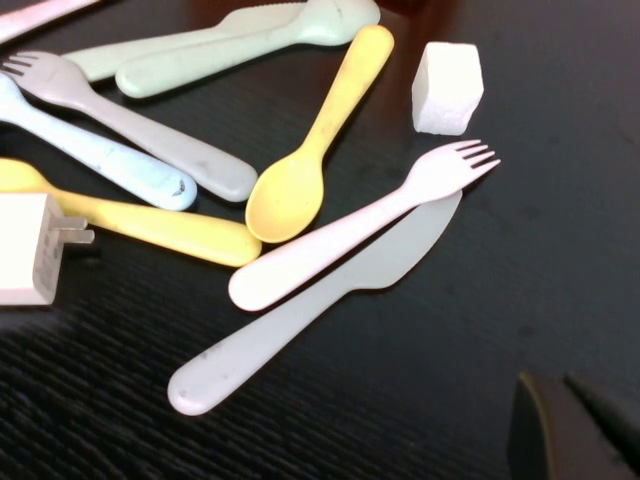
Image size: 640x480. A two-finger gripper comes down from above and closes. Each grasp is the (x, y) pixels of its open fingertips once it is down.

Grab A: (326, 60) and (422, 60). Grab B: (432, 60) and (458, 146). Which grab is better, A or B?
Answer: B

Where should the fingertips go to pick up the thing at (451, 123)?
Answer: [[395, 99], [486, 105]]

